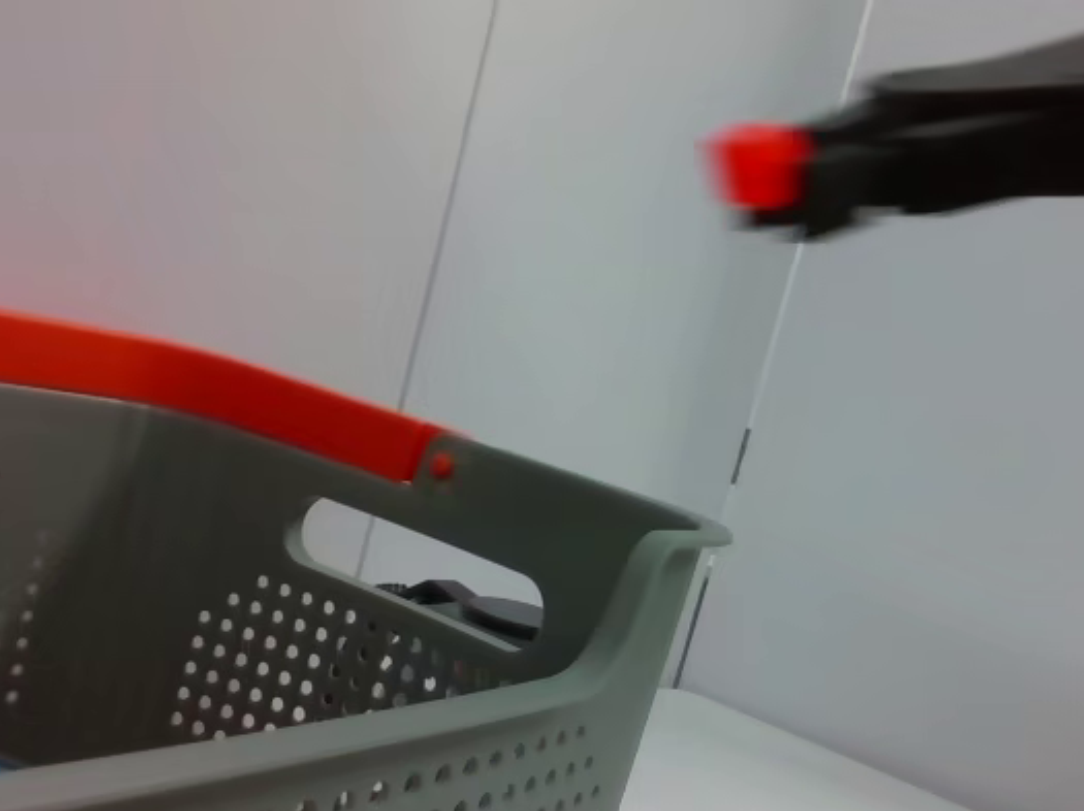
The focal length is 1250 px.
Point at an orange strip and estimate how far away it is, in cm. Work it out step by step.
Location: (15, 349)
Edges: (195, 415), (210, 353)
Size in the image = √((210 - 195)² + (415 - 353)²) = 64 px
True size ≈ 2.4 cm
Depth = focal length × true size / size in the image = 1250 × 2.4 / 64 = 46.9 cm
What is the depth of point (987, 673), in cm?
87.6
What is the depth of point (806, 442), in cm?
93.3
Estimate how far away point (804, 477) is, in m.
0.934
